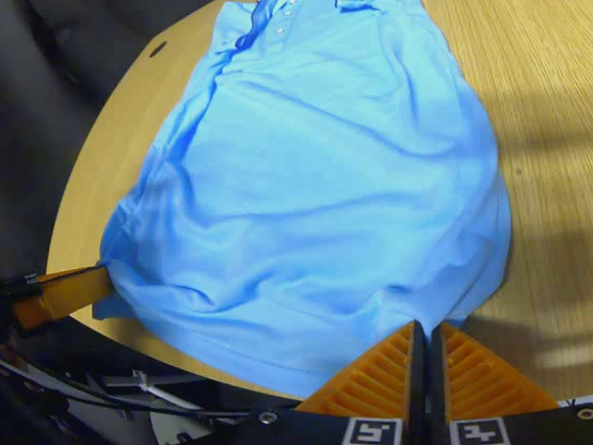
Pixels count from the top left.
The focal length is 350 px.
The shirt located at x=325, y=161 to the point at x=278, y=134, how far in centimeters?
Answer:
5.5
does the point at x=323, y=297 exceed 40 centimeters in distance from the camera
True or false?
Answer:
false
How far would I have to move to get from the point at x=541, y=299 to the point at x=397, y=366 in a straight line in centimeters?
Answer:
8.3
